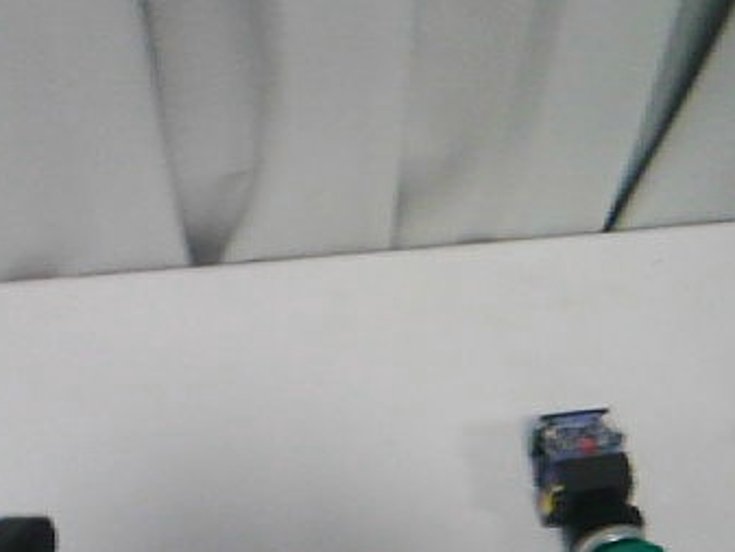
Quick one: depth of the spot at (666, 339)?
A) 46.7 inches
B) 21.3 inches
B)
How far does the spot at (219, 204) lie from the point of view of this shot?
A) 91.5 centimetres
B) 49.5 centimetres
B)
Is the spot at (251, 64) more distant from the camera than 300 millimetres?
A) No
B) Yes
B)
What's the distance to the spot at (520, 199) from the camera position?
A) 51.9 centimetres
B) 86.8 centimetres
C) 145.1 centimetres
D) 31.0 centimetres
A)
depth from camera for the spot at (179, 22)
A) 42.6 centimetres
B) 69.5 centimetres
A)
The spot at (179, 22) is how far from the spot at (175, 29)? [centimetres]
0.3 centimetres
